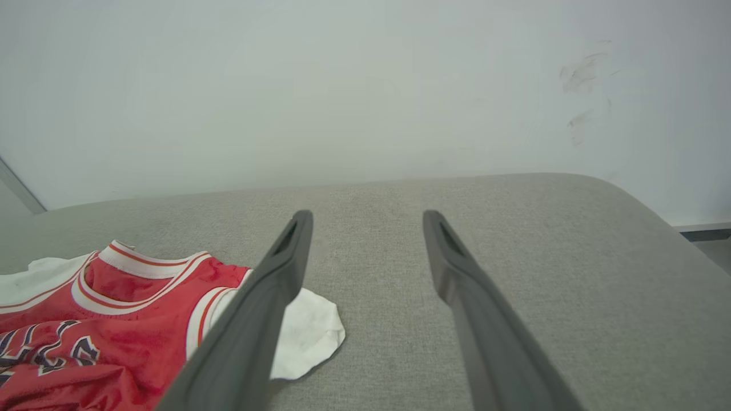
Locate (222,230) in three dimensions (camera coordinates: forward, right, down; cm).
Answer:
(38.0, -19.5, 3.8)

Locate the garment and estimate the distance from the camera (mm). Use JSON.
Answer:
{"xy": [115, 309], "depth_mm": 268}

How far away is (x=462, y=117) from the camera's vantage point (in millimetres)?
558

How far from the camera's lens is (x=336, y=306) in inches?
9.83

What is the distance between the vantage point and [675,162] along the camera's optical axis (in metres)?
0.584

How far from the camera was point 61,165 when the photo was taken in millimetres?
670

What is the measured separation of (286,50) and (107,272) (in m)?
0.438

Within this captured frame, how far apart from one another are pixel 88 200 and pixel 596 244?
3.585 ft

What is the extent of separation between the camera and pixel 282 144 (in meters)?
0.607

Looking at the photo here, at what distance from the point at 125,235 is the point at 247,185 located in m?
0.294

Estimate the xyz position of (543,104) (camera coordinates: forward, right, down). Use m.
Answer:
(0.537, 0.352, -0.191)

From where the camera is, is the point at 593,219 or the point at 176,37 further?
the point at 176,37

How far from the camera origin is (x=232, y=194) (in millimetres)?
480

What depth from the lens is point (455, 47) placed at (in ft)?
1.621

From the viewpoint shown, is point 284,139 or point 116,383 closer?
point 116,383

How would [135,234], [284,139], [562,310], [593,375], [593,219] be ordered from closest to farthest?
[593,375] < [562,310] < [593,219] < [135,234] < [284,139]

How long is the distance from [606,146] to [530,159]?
6.17 inches

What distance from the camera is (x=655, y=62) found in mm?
484
